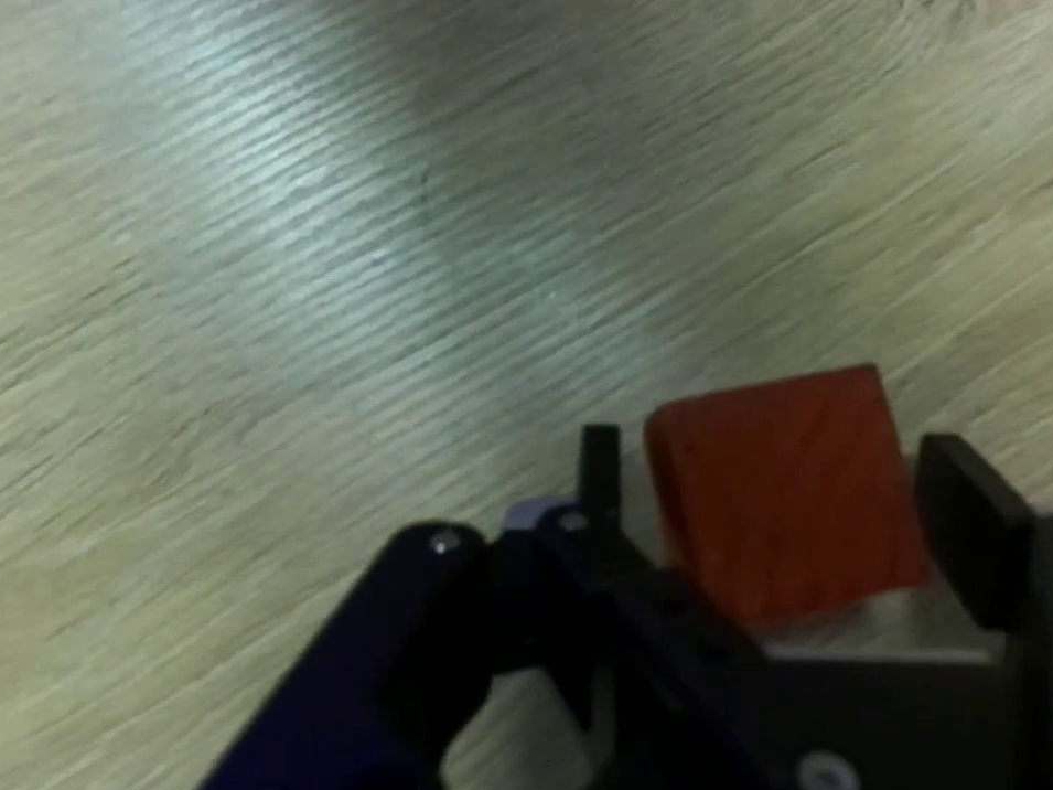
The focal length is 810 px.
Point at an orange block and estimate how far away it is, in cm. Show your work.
Position in the image: (793, 536)
Edges: (664, 523), (907, 474)
Span in pixels = √((907 − 664)² + (523 − 474)²) = 248 px
Real span ≈ 4.5 cm
Depth = focal length × real span / span in pixels = 810 × 4.5 / 248 = 14.7 cm
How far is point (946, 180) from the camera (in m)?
0.19
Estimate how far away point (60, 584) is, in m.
0.17
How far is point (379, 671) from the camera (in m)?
0.09
